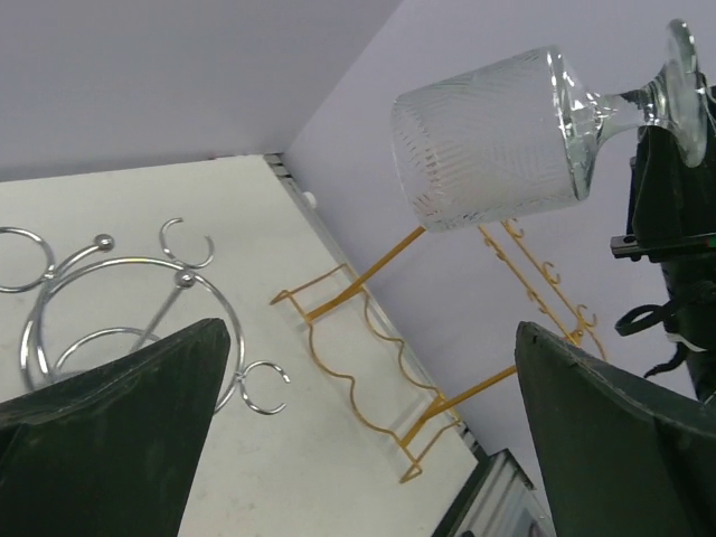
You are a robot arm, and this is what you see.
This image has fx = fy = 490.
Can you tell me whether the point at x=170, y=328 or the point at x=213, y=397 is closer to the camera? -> point at x=213, y=397
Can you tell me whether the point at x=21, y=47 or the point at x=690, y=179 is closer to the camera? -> point at x=690, y=179
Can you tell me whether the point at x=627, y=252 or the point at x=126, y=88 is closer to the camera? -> point at x=627, y=252
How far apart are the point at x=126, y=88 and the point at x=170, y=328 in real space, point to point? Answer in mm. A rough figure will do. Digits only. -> 303
